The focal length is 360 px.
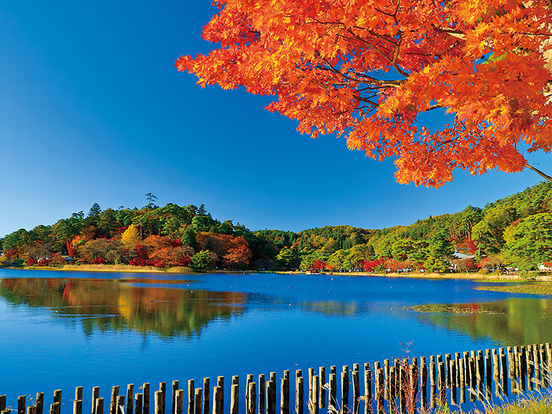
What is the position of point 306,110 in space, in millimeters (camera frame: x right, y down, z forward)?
(510, -1603, 5875)

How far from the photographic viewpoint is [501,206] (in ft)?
223

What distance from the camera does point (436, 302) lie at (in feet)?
83.6

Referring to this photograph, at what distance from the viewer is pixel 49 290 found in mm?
28797

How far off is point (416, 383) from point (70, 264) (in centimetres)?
8330

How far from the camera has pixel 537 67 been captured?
3.48 metres

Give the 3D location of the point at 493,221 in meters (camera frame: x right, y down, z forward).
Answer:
(37.44, 2.56, 61.16)

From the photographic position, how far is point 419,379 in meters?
6.82

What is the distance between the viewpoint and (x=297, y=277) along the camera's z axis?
70812 mm

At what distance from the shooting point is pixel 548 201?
60.1 metres

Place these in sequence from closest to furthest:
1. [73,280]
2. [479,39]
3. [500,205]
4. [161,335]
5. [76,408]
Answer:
[479,39]
[76,408]
[161,335]
[73,280]
[500,205]

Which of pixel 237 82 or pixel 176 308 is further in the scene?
pixel 176 308

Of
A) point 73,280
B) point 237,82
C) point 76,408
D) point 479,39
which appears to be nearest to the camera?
point 479,39

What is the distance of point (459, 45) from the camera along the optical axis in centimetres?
534

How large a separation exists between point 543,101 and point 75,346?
524 inches

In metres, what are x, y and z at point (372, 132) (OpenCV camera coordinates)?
(1.62, -1.24, 5.93)

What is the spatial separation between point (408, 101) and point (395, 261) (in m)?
76.7

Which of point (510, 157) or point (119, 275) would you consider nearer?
point (510, 157)

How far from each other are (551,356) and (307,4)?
27.9 ft

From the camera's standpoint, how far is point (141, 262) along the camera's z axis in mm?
73625

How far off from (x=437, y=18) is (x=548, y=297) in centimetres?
2957

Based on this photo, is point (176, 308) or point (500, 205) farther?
point (500, 205)

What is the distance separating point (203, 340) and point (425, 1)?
1204 centimetres
